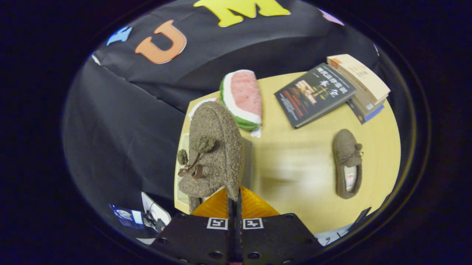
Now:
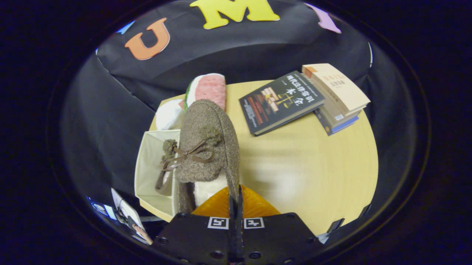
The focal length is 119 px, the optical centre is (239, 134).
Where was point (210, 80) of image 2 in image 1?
[242, 76]
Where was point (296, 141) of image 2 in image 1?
[334, 132]
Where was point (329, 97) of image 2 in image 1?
[358, 87]
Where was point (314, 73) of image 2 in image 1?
[339, 64]
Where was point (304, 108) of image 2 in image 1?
[339, 99]
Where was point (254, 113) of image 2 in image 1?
[293, 106]
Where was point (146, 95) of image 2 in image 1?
[173, 98]
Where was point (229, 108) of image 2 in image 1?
[265, 103]
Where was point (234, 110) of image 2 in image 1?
[271, 105]
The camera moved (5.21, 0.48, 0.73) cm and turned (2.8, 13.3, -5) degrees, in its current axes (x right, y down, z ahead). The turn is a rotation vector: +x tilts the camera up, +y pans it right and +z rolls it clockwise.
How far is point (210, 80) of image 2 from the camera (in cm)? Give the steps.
Match in image 1: (242, 76)
Lens distortion: too large to triangulate
Depth ≈ 42.3 cm
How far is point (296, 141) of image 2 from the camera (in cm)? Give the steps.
Match in image 1: (334, 132)
Lens distortion: too large to triangulate
Depth ≈ 36.6 cm
